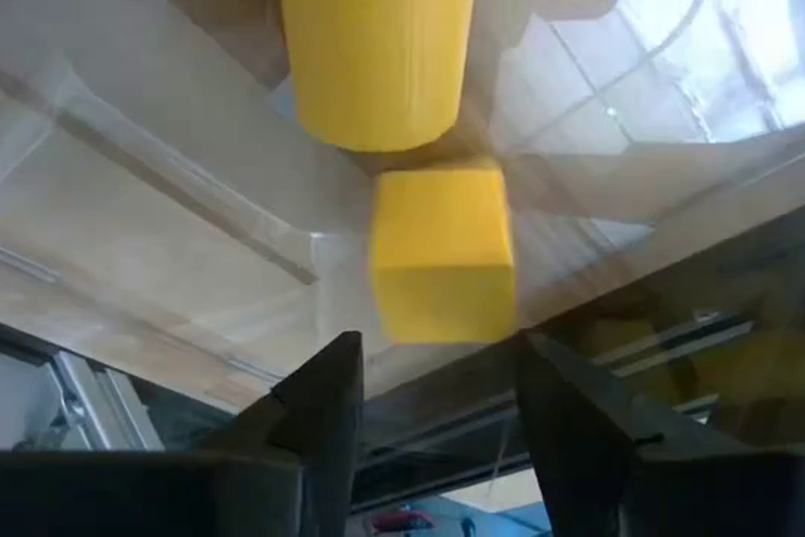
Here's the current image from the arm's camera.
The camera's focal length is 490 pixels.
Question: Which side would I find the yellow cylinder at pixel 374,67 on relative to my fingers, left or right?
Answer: For the yellow cylinder at pixel 374,67, it's left.

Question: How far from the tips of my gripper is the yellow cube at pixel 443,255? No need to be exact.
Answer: I estimate 0.02 m.

